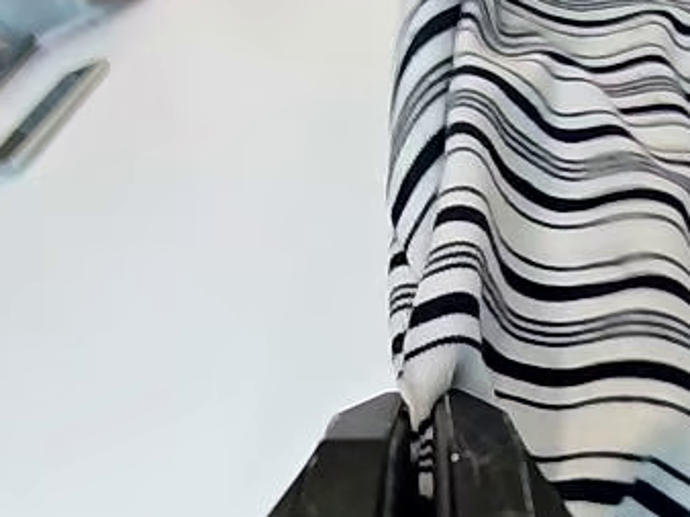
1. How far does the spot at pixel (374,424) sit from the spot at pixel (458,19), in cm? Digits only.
10.0
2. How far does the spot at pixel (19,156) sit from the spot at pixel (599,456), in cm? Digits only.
68.5
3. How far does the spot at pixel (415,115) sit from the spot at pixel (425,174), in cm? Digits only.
1.6
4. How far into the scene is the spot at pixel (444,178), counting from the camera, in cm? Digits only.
11.7
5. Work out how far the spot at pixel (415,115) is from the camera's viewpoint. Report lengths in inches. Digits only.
5.2
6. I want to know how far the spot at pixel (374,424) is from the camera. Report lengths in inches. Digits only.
3.1
